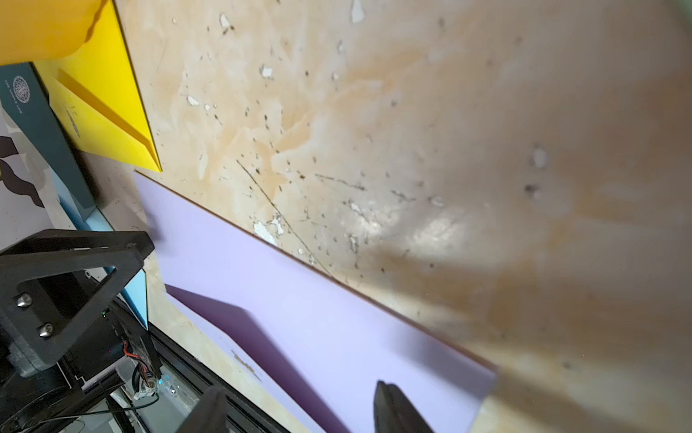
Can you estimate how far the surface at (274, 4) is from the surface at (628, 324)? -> My estimate is 116 millimetres.
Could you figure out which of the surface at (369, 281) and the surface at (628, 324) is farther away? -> The surface at (369, 281) is farther.
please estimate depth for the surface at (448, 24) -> It's 72 millimetres away.
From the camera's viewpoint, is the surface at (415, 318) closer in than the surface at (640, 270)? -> No
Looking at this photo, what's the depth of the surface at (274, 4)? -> About 92 millimetres from the camera.
